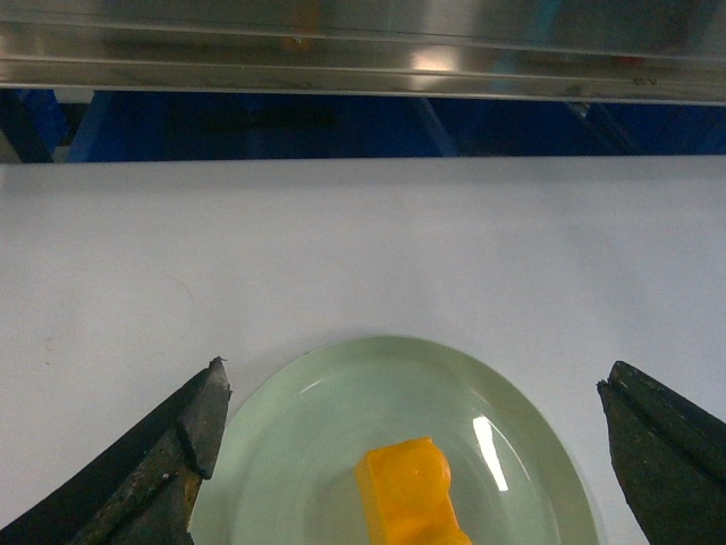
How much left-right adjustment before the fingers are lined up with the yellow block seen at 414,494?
Right by 0.8 cm

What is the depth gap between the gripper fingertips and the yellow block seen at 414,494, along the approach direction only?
3.3 cm

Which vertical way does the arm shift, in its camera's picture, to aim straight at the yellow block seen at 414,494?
Down

